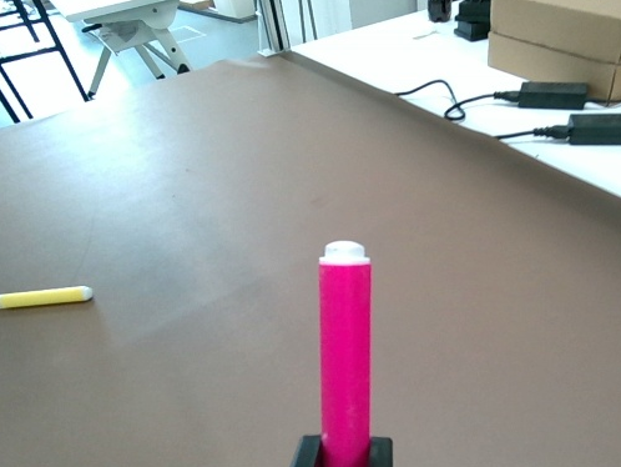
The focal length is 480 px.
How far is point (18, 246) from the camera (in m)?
0.622
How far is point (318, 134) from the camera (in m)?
0.789
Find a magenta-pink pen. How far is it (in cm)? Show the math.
Location: (346, 270)
Edge pixels: (322, 401), (369, 401)
Apparent size = 369 - 322 = 47 px
Physical size ≈ 1.4 cm
Depth = focal length * physical size / apparent size = 480 * 1.4 / 47 = 14.3 cm
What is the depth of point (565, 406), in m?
0.387
